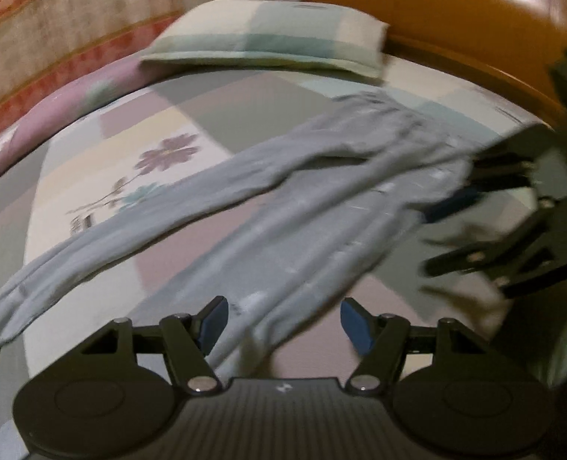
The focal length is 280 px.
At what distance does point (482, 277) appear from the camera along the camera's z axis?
21.1 cm

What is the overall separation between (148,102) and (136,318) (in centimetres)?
58.8

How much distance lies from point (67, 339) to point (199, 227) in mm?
185

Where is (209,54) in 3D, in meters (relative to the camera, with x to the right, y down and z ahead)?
(-0.201, -0.482, 0.633)

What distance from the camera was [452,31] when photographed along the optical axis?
0.553 m

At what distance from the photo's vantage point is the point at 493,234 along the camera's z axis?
0.240 metres

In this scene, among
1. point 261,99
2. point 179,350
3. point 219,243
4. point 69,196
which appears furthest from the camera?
point 261,99

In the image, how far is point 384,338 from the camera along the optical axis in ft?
0.272

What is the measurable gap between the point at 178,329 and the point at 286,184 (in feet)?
0.772

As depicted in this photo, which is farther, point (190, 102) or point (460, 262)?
point (190, 102)

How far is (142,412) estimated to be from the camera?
0.045 metres

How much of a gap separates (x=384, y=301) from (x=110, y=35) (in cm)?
250.4

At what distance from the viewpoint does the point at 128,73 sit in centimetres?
65.7

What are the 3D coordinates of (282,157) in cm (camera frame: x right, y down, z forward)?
(-0.1, -8.4, 31.6)

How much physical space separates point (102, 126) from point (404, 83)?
73.0cm

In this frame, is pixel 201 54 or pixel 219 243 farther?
pixel 201 54

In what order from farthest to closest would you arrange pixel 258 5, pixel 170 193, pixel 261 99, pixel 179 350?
pixel 258 5 > pixel 261 99 > pixel 170 193 > pixel 179 350

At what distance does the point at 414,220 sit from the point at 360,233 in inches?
2.49

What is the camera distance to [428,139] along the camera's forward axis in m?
0.351

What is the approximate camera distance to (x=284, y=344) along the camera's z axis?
0.192 metres

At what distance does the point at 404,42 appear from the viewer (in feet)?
2.281

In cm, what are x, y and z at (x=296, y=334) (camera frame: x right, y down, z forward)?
(0.9, 7.8, 19.7)

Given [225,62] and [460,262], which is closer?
[460,262]
